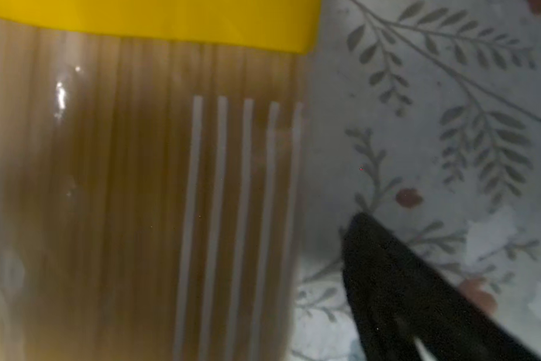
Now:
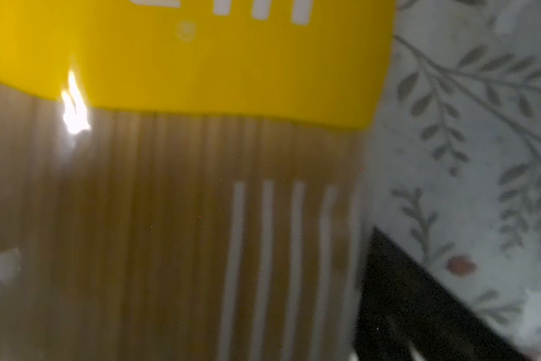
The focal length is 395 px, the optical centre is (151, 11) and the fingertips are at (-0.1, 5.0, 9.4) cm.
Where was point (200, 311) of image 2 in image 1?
[169, 203]
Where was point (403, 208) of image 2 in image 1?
[355, 146]
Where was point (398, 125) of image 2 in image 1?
[349, 72]
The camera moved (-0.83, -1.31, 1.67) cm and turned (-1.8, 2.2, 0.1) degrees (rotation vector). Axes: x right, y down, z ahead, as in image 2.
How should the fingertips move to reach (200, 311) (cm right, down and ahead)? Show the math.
Same point in image 1: (169, 203)
Lens distortion: small
Corrected for the turn = (169, 203) rotated by (1.8, -2.2, -0.1) degrees = (154, 188)
Shift in y = 188 − 311 = -123 px
Pixels from centre = 188 − 11 = 177 px
Depth = (focal length × move down − pixels from centre × move ahead) / shift = (395 × (-1.31) − 177 × 1.67) / (-123) = (-517.45 − 295.59) / (-123) = -813.04 / (-123) = 6.6 cm
Right of the camera ≈ 0.8 cm
Down from the camera ≈ 4.7 cm
Offset = (right, down, depth) − fingertips = (0.8, 4.7, 6.6) − (-0.1, 5.0, 9.4) = (0.9, -0.3, -2.8) cm
Would closing now pinch that exact spot? maybe
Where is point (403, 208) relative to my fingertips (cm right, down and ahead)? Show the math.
Same point in image 1: (355, 146)
Lens distortion: small
Corrected for the turn = (355, 146) rotated by (1.8, -2.2, -0.1) degrees = (334, 130)
Shift in y = 130 − 208 = -78 px
Pixels from centre = 130 − 11 = 119 px
Depth = (focal length × move down − pixels from centre × move ahead) / shift = (395 × (-1.31) − 119 × 1.67) / (-78) = (-517.45 − 198.73) / (-78) = -716.18 / (-78) = 9.2 cm
Right of the camera ≈ 5.9 cm
Down from the camera ≈ 4.3 cm
Offset = (right, down, depth) − fingertips = (5.9, 4.3, 9.2) − (-0.1, 5.0, 9.4) = (6.0, -0.7, -0.2) cm
Would closing now pinch that exact spot? no
